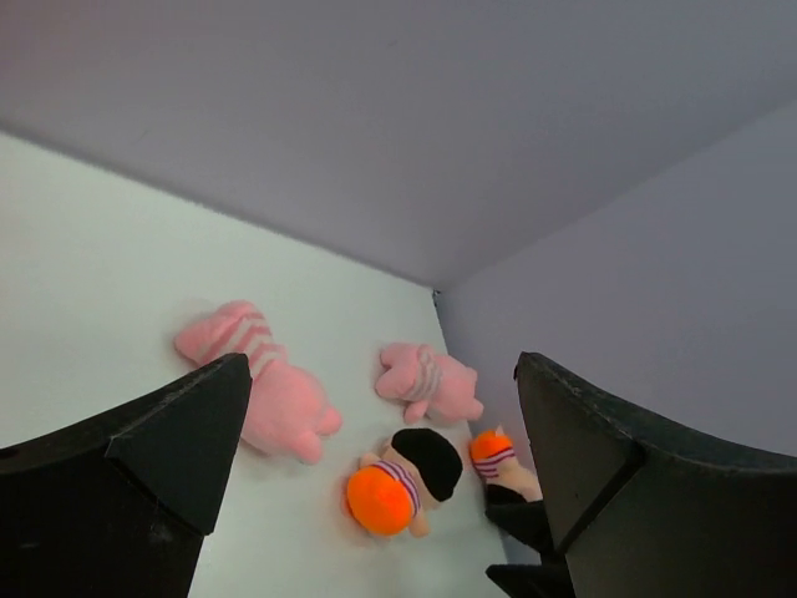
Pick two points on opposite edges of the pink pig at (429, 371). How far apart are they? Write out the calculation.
Real span ≈ 11.7 cm
Opposite edges: (429, 345), (429, 416)
Span in the image = 416 - 345 = 71 px
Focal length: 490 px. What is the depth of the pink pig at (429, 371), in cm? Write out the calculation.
Depth = focal length × real span / span in the image = 490 × 11.7 / 71 = 80.7 cm
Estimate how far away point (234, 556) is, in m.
0.475
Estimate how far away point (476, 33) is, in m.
0.487
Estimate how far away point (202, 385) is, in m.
0.114
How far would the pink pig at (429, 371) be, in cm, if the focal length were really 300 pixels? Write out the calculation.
Depth = focal length × real span / span in the image = 300 × 11.7 / 71 = 49.4 cm
